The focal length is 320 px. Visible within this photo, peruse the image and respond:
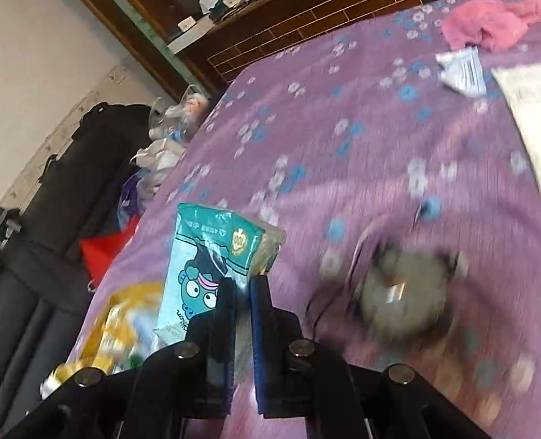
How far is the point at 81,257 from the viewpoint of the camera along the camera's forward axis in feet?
3.677

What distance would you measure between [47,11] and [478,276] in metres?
2.098

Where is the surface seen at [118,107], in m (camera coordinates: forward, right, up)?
(1.396, -0.757, 0.560)

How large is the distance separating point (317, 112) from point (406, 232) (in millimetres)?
266

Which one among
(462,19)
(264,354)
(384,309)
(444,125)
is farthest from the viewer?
(462,19)

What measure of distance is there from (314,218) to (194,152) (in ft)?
1.185

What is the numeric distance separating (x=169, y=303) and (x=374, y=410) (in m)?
0.113

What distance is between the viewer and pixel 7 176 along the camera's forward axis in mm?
1096

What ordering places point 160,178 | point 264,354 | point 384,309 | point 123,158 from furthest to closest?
point 123,158 > point 160,178 > point 384,309 > point 264,354

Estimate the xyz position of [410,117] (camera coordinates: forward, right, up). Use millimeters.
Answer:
(340, 169, 118)

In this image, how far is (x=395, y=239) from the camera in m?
0.261

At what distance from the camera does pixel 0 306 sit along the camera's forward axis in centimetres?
85.7

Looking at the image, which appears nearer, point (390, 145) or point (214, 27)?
point (390, 145)

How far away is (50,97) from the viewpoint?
4.158 feet

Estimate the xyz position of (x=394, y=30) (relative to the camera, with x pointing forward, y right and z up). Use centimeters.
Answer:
(47.6, 23.5, 33.8)

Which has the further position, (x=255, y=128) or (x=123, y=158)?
(x=123, y=158)

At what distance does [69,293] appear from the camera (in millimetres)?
1032

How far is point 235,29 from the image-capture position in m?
1.178

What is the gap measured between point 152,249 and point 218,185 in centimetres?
14.3

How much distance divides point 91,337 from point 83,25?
187.1 centimetres

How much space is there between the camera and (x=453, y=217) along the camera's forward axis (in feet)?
0.786

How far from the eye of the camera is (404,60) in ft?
1.351

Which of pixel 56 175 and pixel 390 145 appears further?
pixel 56 175
